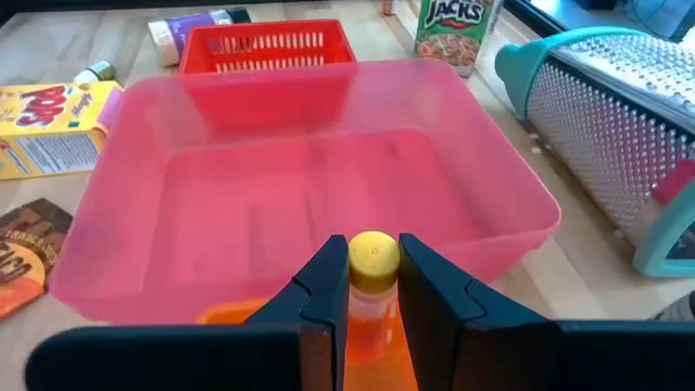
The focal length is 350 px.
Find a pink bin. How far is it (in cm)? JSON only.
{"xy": [316, 185], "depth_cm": 28.8}
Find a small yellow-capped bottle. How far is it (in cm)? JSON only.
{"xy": [375, 261], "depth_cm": 9.5}
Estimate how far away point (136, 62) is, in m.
0.413
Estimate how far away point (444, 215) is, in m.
0.270
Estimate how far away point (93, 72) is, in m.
0.366
